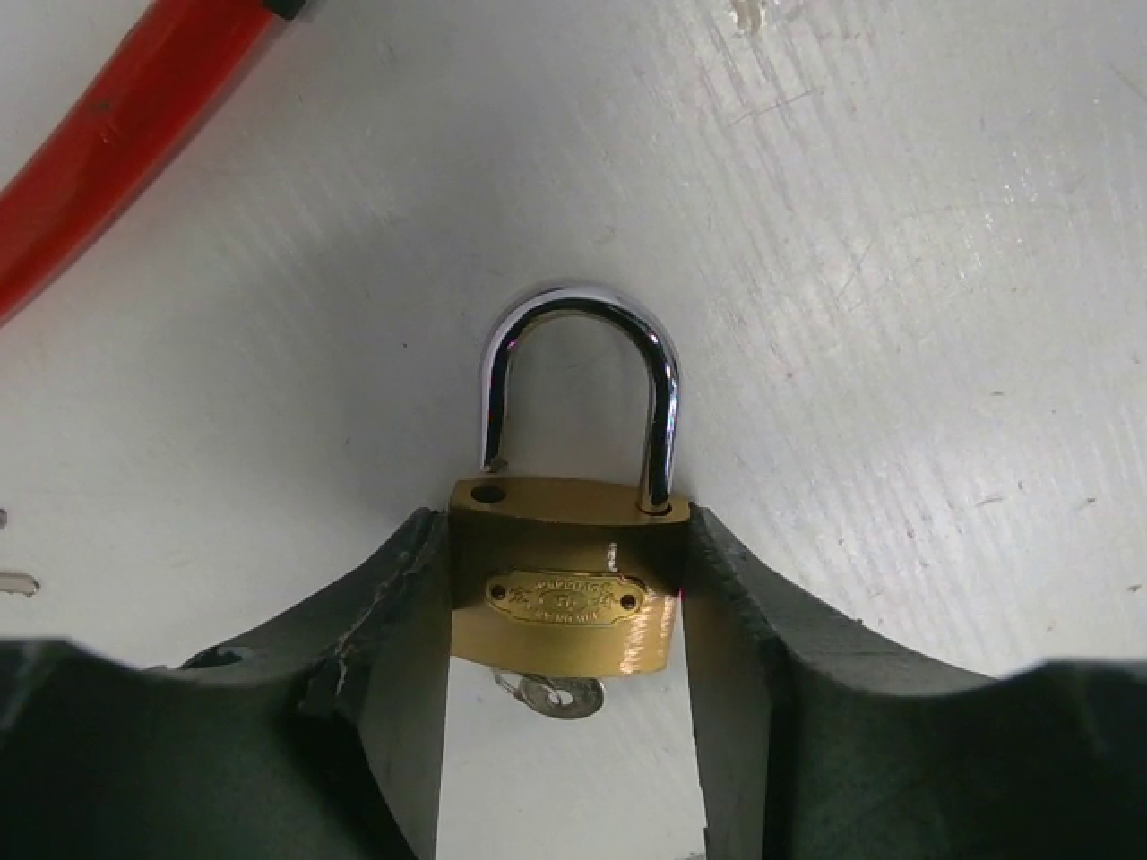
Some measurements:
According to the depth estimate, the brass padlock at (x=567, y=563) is 5.3 inches from the camera.
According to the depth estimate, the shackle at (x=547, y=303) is 5.1 inches from the camera.
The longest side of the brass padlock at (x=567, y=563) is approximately 3.1 inches.
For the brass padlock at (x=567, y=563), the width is 1.6 inches.
